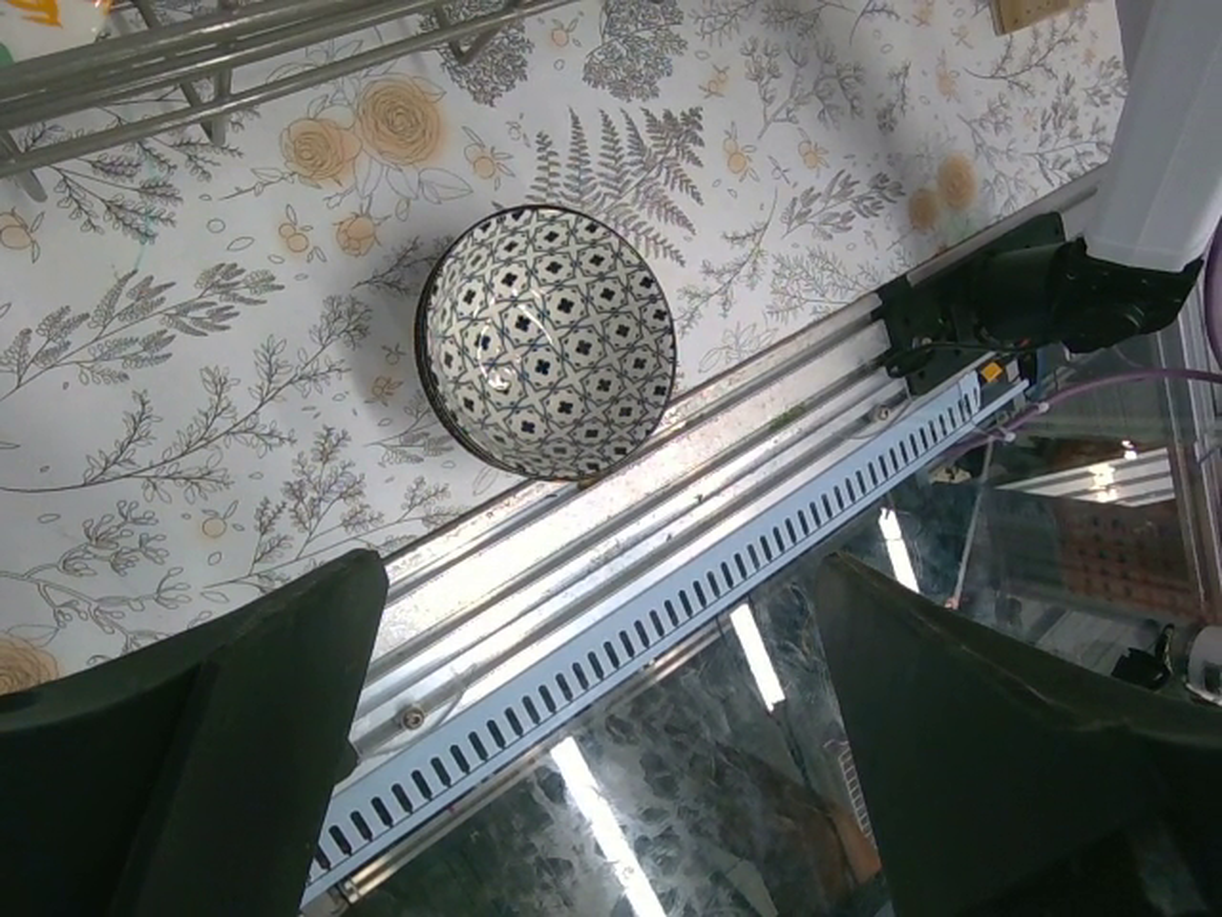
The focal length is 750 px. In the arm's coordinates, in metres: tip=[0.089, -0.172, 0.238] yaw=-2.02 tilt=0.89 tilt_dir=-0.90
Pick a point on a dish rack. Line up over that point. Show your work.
Dish rack: at (188, 58)
Going straight down, the gripper lands at: (374, 466)
Gap right in the picture ≈ -0.069 m
Gap up in the picture ≈ 0.111 m
Picture right, in the arm's axes = (cos(yaw), sin(yaw)) = (cos(-2.02), sin(-2.02)) = (-0.434, -0.901)
Picture up, in the arm's axes = (-sin(yaw), cos(yaw)) = (0.901, -0.434)
Move = gap right × picture right + gap up × picture up = -0.069 × (-0.434, -0.901) + 0.111 × (0.901, -0.434) = (0.130, 0.014) m
Goal = tip + move = (0.089, -0.172) + (0.130, 0.014) = (0.219, -0.158) m
Length of the move = √(0.130² + 0.014²) = 0.131 m
Lined up already (within 0.02 m)? 0.131 ≥ 0.02, so no
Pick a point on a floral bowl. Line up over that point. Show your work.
Floral bowl: at (545, 329)
Going straight down, the gripper lands at: (374, 466)
Gap right in the picture ≈ 0.076 m
Gap up in the picture ≈ 0.064 m
Picture right, in the arm's axes = (cos(yaw), sin(yaw)) = (cos(-2.02), sin(-2.02)) = (-0.434, -0.901)
Picture up, in the arm's axes = (-sin(yaw), cos(yaw)) = (0.901, -0.434)
Move = gap right × picture right + gap up × picture up = 0.076 × (-0.434, -0.901) + 0.064 × (0.901, -0.434) = (0.025, -0.096) m
Goal = tip + move = (0.089, -0.172) + (0.025, -0.096) = (0.114, -0.268) m
Length of the move = √(0.025² + (-0.096)²) = 0.099 m
Lined up already (within 0.02 m)? 0.099 ≥ 0.02, so no
